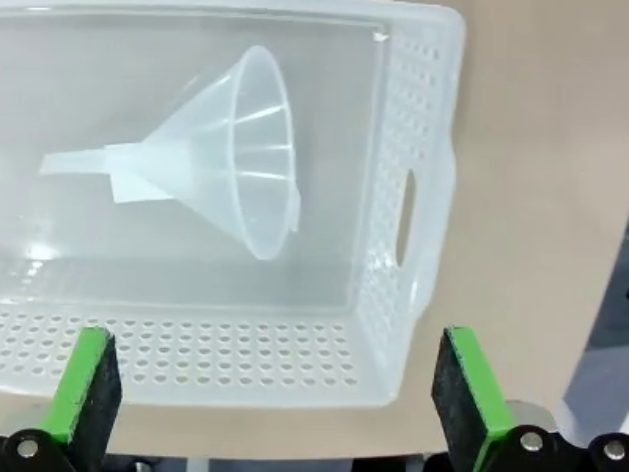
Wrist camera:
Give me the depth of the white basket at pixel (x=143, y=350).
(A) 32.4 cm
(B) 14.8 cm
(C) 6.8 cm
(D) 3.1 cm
(A)
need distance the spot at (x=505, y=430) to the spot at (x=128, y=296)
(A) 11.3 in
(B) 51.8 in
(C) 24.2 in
(A)
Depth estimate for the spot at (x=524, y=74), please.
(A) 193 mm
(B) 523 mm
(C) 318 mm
(C)
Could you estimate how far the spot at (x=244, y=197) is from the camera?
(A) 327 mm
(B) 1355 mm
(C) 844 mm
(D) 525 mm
(A)
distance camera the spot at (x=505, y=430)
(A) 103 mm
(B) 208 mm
(A)
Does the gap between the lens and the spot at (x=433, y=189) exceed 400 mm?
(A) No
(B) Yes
(A)
